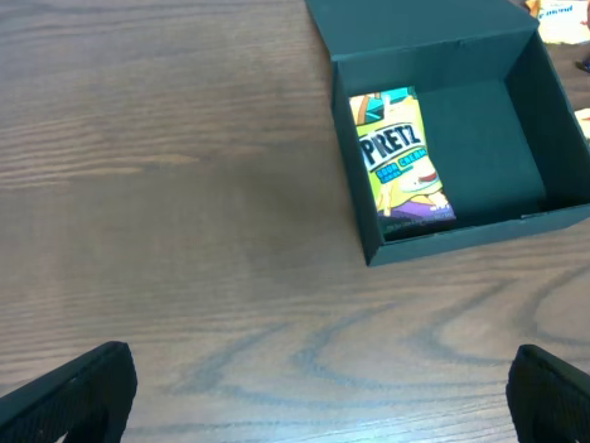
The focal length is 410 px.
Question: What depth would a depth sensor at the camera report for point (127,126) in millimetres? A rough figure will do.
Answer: 455 mm.

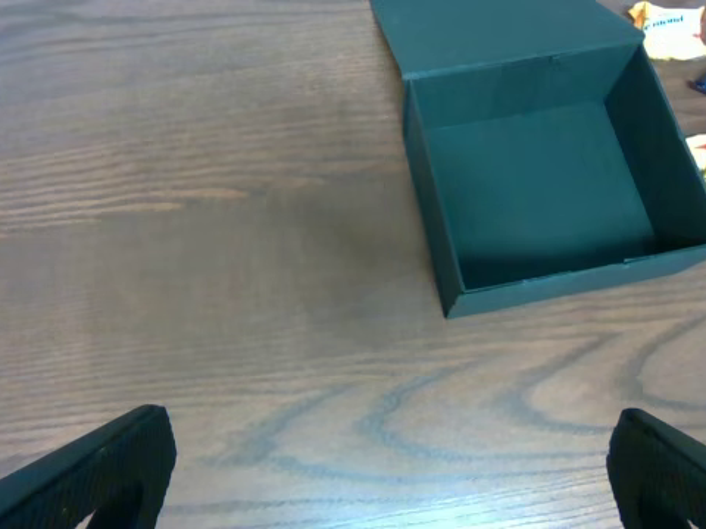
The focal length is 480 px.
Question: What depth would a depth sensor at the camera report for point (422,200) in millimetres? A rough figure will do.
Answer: 399 mm.

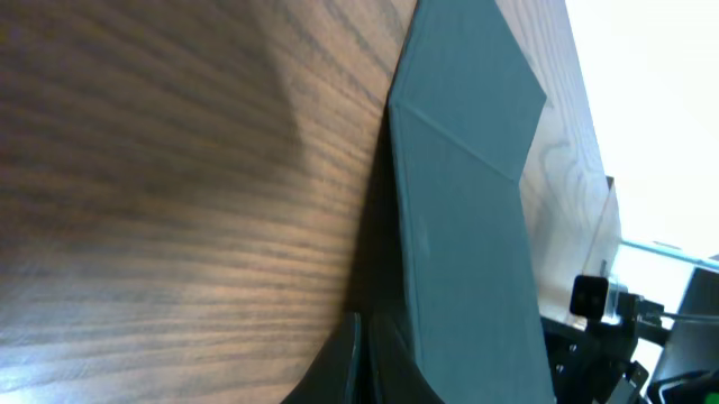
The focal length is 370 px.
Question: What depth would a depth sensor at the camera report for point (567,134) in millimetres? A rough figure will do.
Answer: 417 mm.

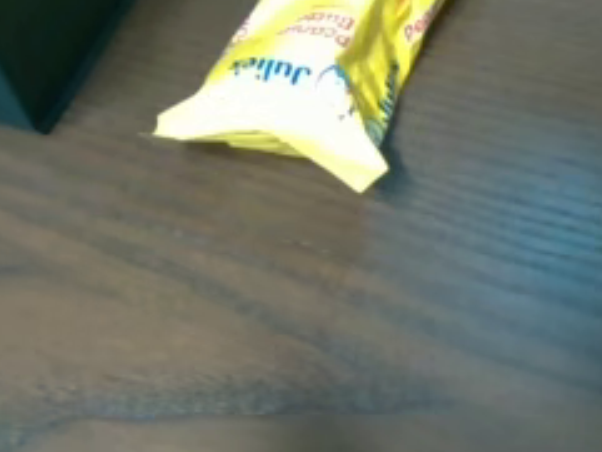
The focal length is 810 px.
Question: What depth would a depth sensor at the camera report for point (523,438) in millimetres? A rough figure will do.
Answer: 185 mm.

